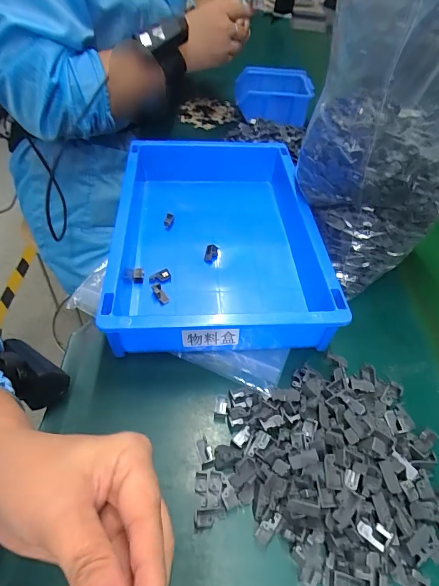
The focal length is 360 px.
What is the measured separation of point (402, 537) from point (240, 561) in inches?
4.33

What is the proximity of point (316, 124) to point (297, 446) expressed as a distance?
0.288 m

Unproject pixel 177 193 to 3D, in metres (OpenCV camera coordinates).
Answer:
(-0.058, -0.137, 0.502)

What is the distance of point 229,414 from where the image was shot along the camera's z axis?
0.303 meters

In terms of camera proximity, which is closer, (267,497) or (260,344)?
(267,497)

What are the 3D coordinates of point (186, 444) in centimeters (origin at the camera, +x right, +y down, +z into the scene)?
(-2.7, 12.3, 29.5)

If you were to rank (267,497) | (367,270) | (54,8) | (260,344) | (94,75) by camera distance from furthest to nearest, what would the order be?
(94,75)
(54,8)
(367,270)
(260,344)
(267,497)

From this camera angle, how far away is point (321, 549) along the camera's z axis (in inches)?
9.78

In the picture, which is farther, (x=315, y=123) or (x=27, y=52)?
(x=27, y=52)

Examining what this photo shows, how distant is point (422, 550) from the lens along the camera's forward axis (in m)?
0.245

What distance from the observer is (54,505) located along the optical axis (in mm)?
157

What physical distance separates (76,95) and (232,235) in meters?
0.279

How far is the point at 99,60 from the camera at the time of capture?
491 mm

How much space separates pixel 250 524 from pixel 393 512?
0.099 meters

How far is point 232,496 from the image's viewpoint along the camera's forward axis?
26.3cm

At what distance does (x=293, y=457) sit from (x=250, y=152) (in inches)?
15.20

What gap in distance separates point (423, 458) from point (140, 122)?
2.082ft

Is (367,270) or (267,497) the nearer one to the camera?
(267,497)

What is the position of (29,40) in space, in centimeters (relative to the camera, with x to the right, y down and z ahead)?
(-23.1, -30.7, 44.3)

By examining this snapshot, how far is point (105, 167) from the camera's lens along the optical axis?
0.662 m

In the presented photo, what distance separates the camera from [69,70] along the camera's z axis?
18.50 inches

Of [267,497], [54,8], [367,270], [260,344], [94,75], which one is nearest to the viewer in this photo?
[267,497]

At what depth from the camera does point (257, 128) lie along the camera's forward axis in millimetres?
615
